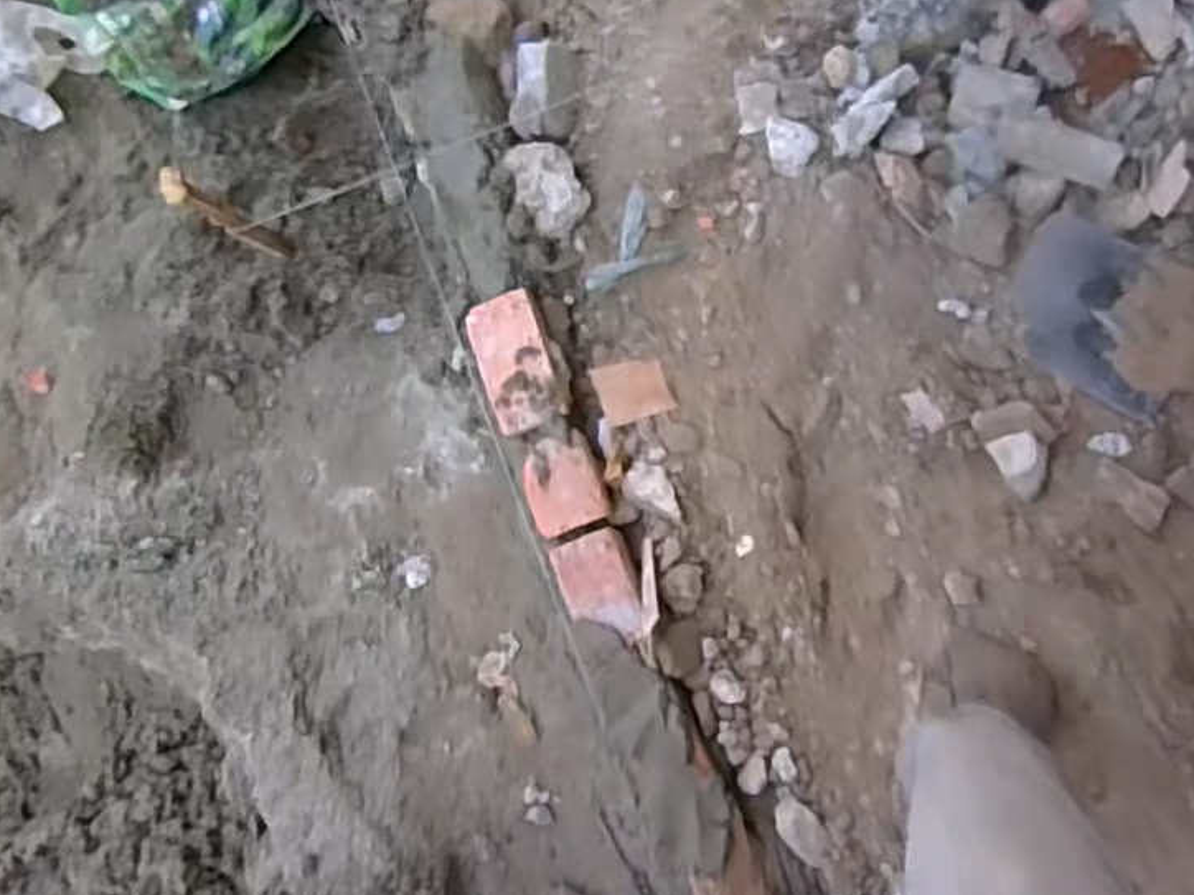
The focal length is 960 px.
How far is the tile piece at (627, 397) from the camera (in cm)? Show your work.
Edge pixels: (599, 401), (666, 377)
Real size ≈ 8.7 cm
Size in the image = √((666 - 599)² + (401 - 377)²) = 71 px
Distance from the camera = focal length · real size / size in the image = 960 · 8.7 / 71 = 117.6 cm
